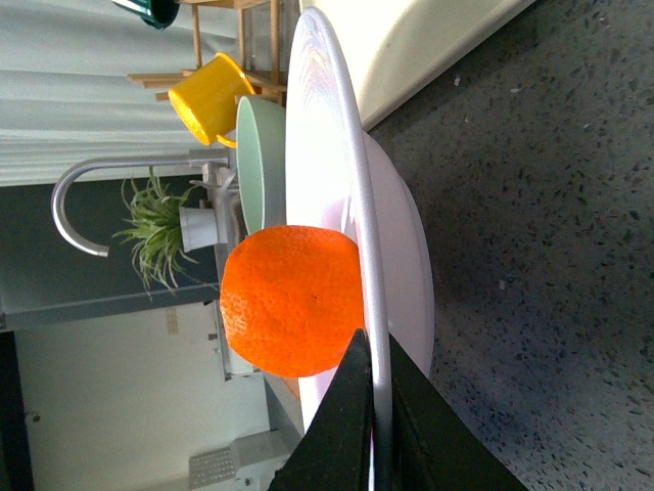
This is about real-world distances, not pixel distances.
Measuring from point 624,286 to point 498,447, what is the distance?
101 millimetres

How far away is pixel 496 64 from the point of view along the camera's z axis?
151 mm

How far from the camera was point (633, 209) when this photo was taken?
0.367ft

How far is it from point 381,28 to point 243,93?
0.894ft

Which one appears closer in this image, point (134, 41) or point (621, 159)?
point (621, 159)

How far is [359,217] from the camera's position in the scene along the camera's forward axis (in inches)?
3.06

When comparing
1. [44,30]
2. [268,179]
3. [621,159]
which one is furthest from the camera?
[44,30]

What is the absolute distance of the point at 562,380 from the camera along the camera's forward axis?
0.14 meters

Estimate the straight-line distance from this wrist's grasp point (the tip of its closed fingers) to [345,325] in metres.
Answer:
0.05

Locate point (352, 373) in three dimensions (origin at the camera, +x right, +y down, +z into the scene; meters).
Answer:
(0.005, 0.025, 0.082)

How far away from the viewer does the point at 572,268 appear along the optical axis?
13.2cm

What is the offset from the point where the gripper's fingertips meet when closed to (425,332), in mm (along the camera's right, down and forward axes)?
(22, 3, 25)

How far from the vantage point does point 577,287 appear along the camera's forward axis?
0.13 m

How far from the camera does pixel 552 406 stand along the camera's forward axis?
0.15m

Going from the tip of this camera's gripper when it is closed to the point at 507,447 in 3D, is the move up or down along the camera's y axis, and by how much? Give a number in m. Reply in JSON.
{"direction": "down", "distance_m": 0.063}

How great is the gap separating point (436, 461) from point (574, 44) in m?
0.12

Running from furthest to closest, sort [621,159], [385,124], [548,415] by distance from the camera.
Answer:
[385,124] > [548,415] > [621,159]

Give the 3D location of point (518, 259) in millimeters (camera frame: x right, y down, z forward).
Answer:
(73, 3, 154)

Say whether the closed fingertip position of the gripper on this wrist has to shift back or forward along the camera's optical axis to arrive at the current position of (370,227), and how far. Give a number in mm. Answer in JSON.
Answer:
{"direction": "back", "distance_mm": 24}

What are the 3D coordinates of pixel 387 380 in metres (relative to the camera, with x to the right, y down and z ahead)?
(0.012, 0.025, 0.079)

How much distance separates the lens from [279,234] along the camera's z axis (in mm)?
169

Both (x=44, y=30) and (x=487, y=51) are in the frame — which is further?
(x=44, y=30)

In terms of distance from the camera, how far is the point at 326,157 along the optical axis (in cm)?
22.9

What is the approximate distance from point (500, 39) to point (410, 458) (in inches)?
5.74

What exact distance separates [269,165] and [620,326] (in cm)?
24.3

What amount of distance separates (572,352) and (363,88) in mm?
164

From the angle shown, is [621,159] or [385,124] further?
[385,124]
